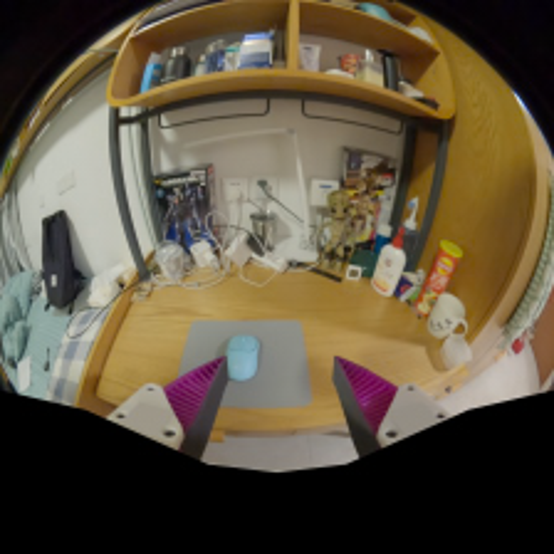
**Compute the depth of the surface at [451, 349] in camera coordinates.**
35.9 centimetres

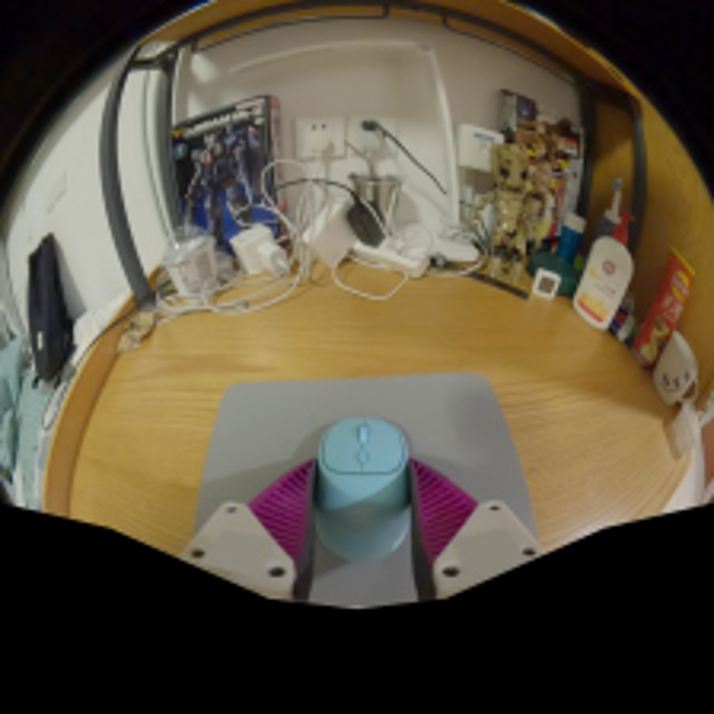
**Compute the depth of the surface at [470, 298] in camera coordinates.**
36.6 centimetres

